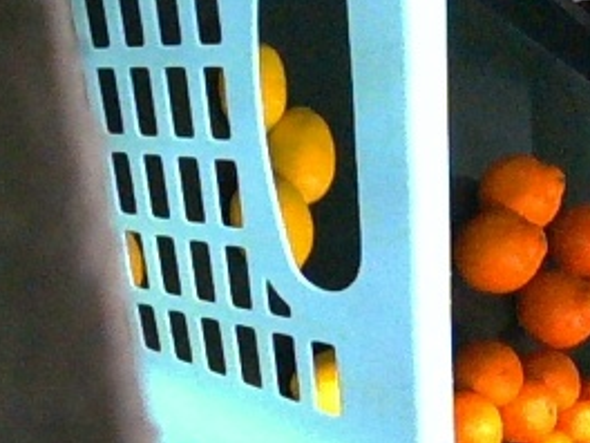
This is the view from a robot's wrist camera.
The distance from the camera to the spot at pixel (503, 240) is 37.6 in.
Measured from the camera, the farther of the spot at pixel (575, 408) and the spot at pixel (412, 303) is the spot at pixel (575, 408).
The estimated depth of the spot at pixel (407, 354) from the camera is 10.7 in.
Relative to the camera, the spot at pixel (249, 309) sits at a depth of 12.1 in.
From the spot at pixel (249, 309) to the spot at pixel (407, 354) it is 2.4 in.
